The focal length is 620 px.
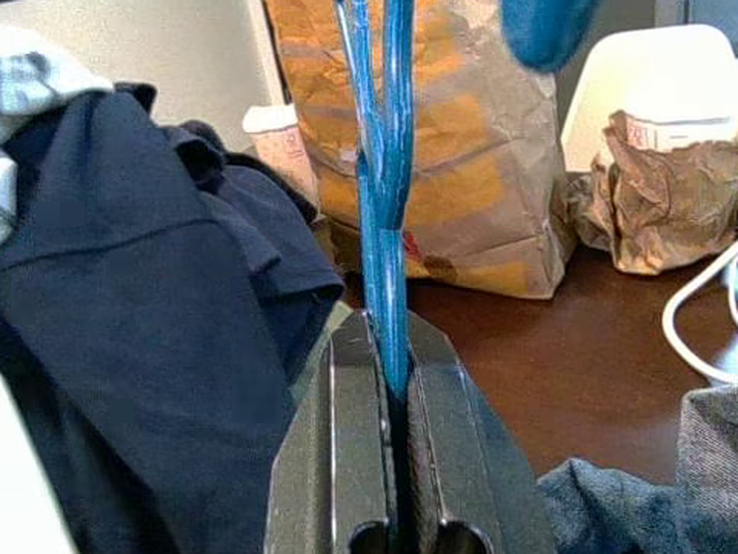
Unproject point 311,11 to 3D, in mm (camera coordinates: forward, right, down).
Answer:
(379, -36, -165)

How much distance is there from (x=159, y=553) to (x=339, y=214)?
0.923ft

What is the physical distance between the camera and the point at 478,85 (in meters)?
0.399

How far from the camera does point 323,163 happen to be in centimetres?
46.3

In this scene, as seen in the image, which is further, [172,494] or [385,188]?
[172,494]

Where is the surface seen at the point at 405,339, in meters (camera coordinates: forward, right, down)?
(0.089, 0.005, 0.009)

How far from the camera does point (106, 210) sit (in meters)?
0.297

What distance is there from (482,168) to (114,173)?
0.758 ft

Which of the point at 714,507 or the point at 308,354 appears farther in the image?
the point at 308,354

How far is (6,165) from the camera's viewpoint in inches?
11.82

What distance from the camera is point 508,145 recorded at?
1.365ft

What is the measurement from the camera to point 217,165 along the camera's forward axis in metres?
0.394

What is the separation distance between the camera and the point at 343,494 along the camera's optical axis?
0.068 meters

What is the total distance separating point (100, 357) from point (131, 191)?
9.1 centimetres

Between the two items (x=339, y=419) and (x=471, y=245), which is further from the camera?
(x=471, y=245)

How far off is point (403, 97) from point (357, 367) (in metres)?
0.038

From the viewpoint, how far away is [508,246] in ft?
1.449
